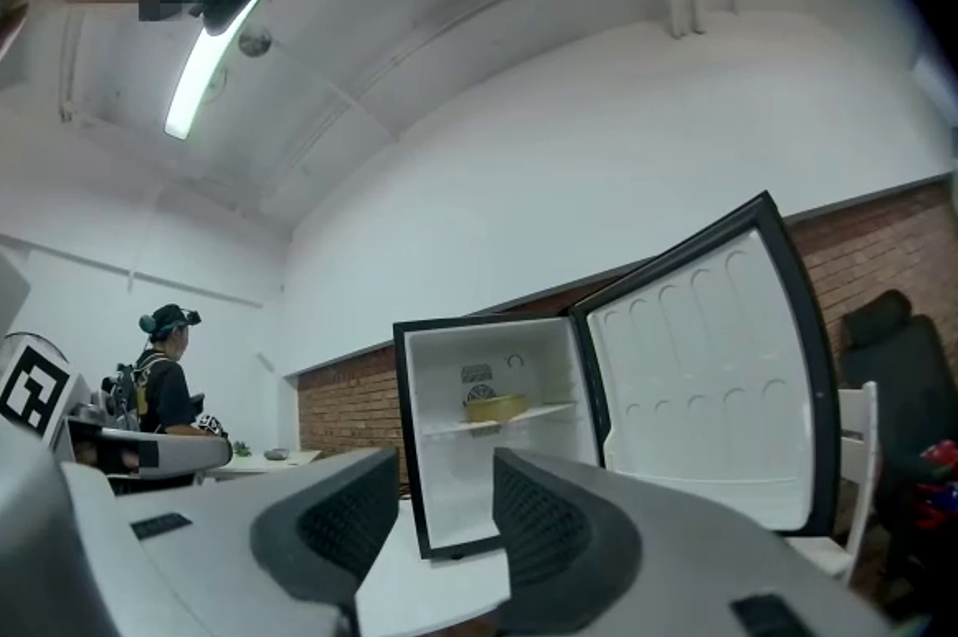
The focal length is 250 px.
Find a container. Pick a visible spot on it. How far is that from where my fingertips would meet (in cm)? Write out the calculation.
Where the fingertips would meet: pixel (430, 446), depth ≈ 10.7 cm
Container: pixel (494, 403), depth ≈ 50.4 cm
Ahead = object depth - fingertip depth = 50.4 - 10.7 = 39.7 cm
Right of the fingertips ≈ 10.9 cm
Down from the fingertips ≈ 10.3 cm
Distance = √(ahead² + right² + down²) = √(39.7² + 10.9² + 10.3²) = 42.4 cm
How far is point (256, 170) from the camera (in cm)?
179.2
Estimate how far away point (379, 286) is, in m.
1.504
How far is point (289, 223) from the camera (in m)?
2.438
